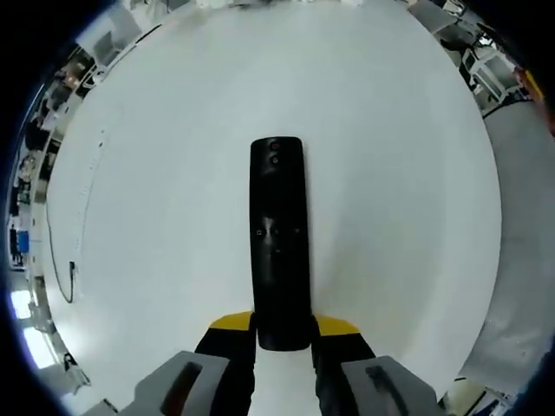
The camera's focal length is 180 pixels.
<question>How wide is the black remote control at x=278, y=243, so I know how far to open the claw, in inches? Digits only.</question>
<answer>1.4</answer>
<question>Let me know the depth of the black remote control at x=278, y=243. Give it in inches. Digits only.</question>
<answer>4.2</answer>
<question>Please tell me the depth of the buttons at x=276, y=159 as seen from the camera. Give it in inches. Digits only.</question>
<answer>4.3</answer>
